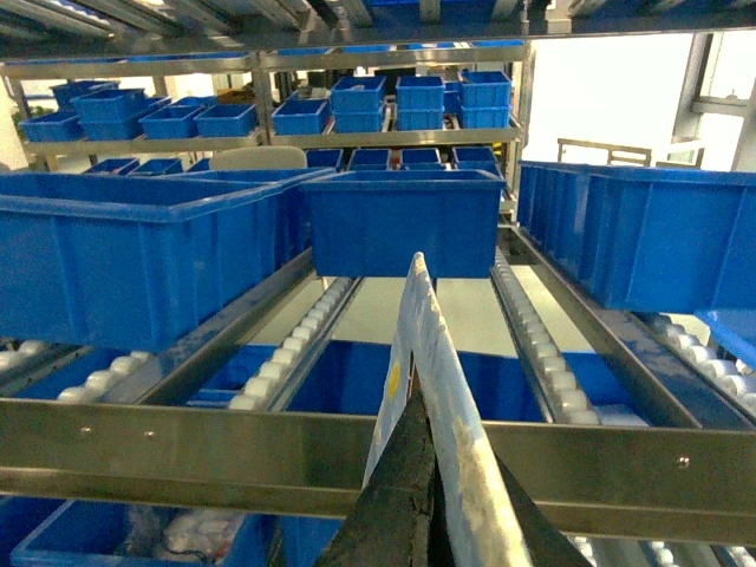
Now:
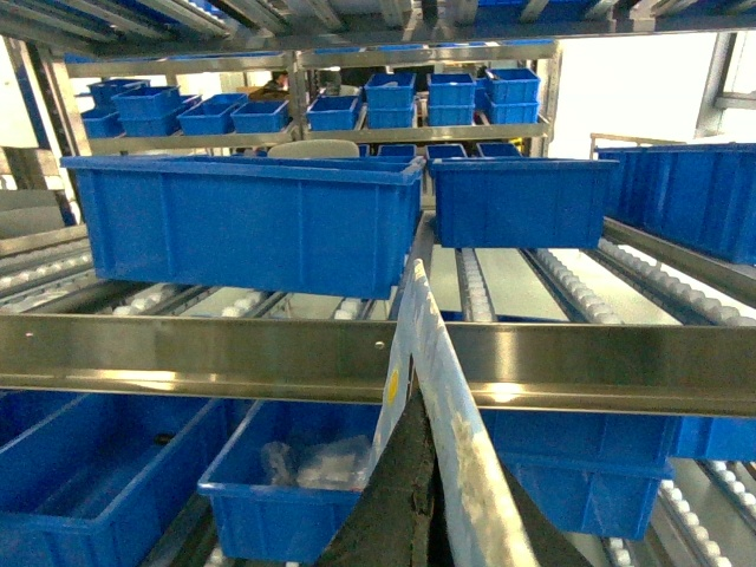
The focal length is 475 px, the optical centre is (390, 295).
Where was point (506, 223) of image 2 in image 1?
[384, 249]
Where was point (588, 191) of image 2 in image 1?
[470, 215]
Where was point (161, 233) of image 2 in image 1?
out of view
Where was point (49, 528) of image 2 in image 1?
out of view
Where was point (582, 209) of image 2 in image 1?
[465, 234]
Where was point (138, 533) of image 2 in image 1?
out of view
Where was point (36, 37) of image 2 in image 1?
out of view
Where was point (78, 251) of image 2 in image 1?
out of view
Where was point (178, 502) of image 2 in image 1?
out of view
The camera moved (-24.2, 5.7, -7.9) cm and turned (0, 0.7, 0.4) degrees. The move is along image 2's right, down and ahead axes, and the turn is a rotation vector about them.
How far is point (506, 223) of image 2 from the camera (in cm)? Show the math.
Match in image 1: (384, 249)
Lens distortion: small
With the camera's turn undone = (384, 249) rotated by (0, -0.7, -0.4) degrees = (378, 249)
Shift in x = 378 - 506 = -128 px
Pixels from centre = 378 - 390 = -12 px
Depth = (focal length * move right - pixels from centre * move ahead) / shift = (475 * (-24.2) - (-12) * (-7.9)) / (-128) = (-11495 - 94.8) / (-128) = -11589.8 / (-128) = 90.5 cm
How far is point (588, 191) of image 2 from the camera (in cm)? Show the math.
Match in image 1: (470, 215)
Lens distortion: small
With the camera's turn undone = (470, 215) rotated by (0, -0.7, -0.4) degrees = (463, 215)
Shift in x = 463 - 588 = -125 px
Pixels from centre = 463 - 390 = 73 px
Depth = (focal length * move right - pixels from centre * move ahead) / shift = (475 * (-24.2) - 73 * (-7.9)) / (-125) = (-11495 - (-576.7)) / (-125) = -10918.3 / (-125) = 87.3 cm
